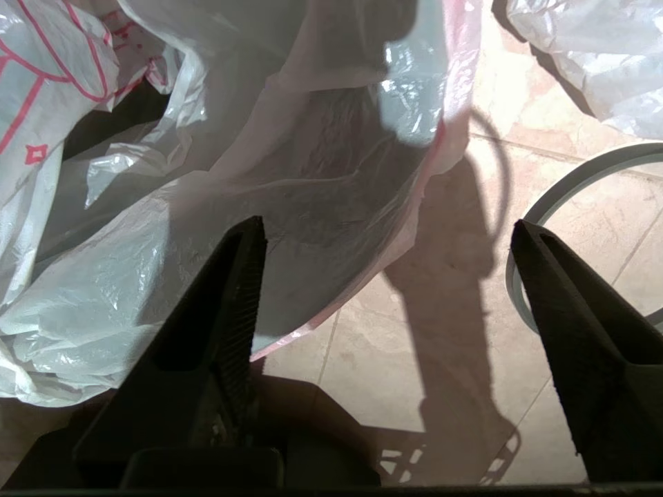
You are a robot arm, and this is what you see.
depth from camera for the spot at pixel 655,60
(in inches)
11.7 inches
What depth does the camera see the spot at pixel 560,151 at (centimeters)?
40.5 centimeters
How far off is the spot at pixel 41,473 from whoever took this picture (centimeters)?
49.8 centimeters
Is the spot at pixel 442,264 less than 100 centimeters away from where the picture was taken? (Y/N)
Y
